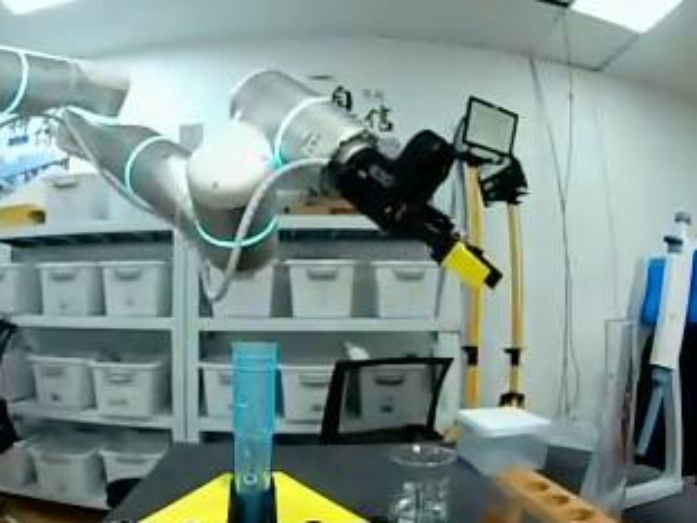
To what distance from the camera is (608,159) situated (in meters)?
2.722

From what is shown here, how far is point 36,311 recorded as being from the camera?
1849mm

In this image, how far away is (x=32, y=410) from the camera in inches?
65.78

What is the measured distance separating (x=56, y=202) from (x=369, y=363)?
61.47 inches

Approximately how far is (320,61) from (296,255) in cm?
117.0

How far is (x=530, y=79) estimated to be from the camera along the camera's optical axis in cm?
272.6

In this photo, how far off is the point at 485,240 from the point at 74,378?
7.027ft

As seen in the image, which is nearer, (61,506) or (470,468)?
(470,468)

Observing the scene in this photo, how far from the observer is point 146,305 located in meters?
1.824

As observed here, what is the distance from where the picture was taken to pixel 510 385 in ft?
6.578

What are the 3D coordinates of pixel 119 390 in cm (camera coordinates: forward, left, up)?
(170.0, 92.0, -51.8)

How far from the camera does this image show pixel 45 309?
5.795 ft

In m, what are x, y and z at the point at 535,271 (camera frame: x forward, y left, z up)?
(2.532, -1.064, -0.036)

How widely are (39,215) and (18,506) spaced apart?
144.3 cm

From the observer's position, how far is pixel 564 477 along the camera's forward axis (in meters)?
0.523

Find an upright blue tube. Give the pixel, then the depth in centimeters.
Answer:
[251,423], 10.5 centimeters

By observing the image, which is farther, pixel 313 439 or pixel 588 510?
pixel 313 439

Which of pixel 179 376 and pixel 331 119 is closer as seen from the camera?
pixel 331 119
